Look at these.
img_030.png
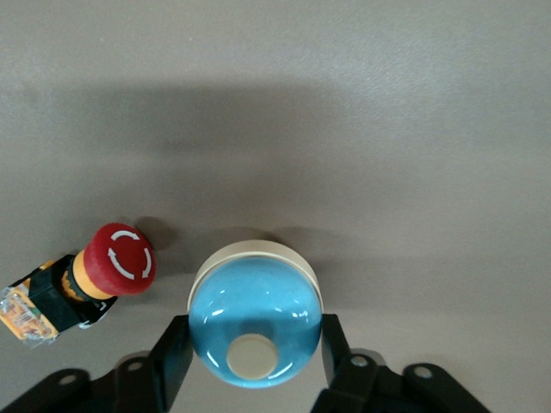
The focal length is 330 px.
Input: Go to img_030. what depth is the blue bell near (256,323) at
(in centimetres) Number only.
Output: 12.5
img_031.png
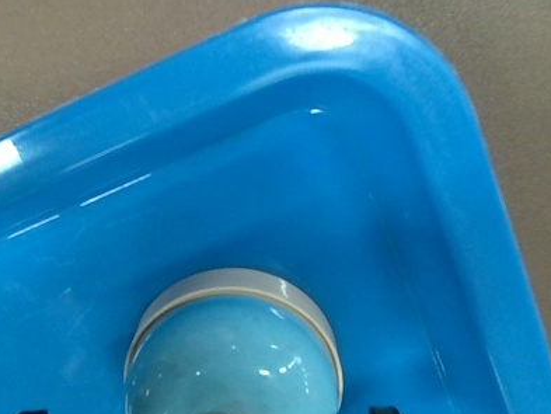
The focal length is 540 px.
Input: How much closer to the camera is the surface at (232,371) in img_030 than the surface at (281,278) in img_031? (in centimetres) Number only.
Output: 2.9
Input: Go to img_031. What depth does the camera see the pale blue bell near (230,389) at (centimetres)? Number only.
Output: 12.9
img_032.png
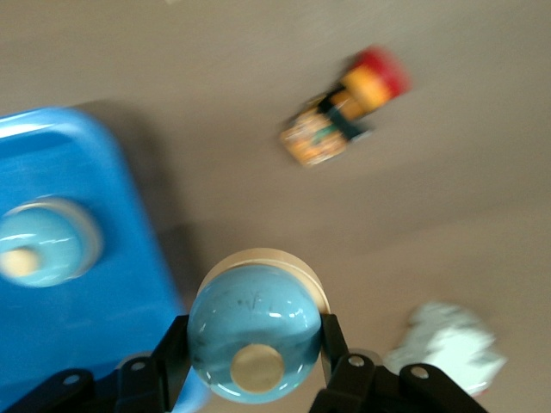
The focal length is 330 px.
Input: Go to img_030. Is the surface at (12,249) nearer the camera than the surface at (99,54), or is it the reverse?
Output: surface at (99,54)
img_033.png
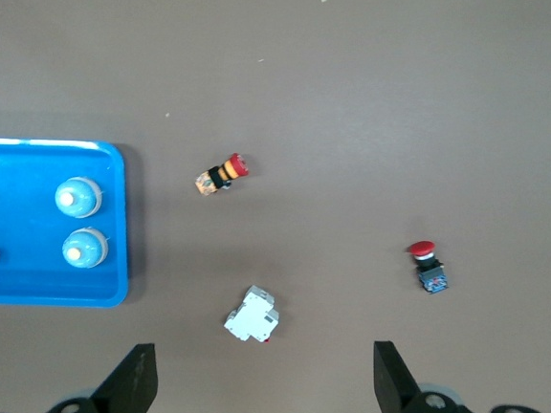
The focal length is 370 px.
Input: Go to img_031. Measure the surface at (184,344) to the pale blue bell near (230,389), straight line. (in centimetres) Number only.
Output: 1.6
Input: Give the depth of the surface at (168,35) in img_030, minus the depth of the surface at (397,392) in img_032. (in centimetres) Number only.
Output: 5.0
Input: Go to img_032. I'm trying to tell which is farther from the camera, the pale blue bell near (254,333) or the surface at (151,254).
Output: surface at (151,254)
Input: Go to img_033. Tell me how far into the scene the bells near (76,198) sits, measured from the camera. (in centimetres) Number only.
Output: 56.9
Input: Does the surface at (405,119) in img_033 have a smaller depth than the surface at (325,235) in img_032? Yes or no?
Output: no
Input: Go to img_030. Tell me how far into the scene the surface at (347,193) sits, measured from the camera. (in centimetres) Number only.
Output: 17.3
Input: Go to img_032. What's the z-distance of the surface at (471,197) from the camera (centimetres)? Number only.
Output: 26.4
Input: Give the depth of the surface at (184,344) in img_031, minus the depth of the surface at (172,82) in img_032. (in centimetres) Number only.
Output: -9.1
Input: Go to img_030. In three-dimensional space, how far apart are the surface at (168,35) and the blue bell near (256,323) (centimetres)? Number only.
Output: 13.4
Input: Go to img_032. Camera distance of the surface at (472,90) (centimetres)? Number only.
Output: 23.6
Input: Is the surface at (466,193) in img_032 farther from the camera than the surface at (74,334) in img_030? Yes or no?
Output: yes
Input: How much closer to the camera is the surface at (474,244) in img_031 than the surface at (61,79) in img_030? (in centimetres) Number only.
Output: 3.3
